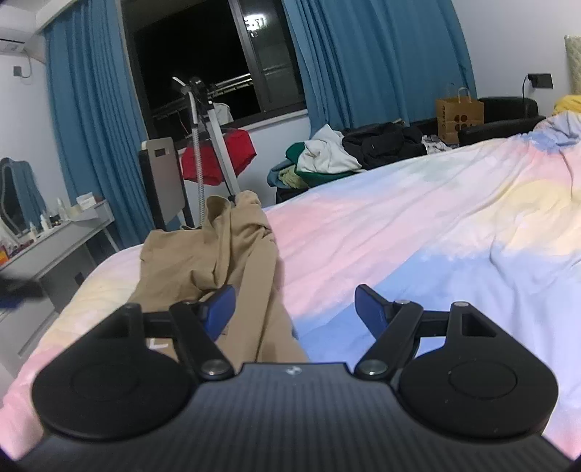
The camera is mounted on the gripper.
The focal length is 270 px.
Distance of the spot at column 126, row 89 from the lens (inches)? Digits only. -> 55
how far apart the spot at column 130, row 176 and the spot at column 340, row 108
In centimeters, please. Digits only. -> 146
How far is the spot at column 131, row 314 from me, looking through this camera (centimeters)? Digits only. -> 7
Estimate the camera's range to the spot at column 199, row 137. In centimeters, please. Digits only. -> 113
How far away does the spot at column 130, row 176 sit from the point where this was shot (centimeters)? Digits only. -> 158
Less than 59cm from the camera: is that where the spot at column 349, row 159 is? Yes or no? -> no
